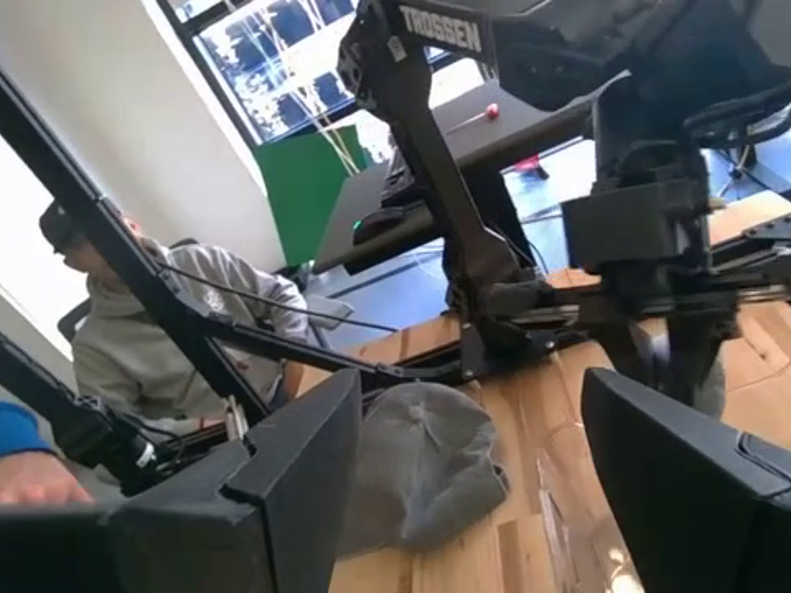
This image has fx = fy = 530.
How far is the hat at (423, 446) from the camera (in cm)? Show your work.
Real size ≈ 16.8 cm
Edges: (423, 384), (423, 549)
Size in pixels = 549 - 384 = 165 px
Distance = focal length × real size / size in pixels = 530 × 16.8 / 165 = 54.0 cm
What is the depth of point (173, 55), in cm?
298.7
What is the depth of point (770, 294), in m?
0.245
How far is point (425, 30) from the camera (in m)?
0.398
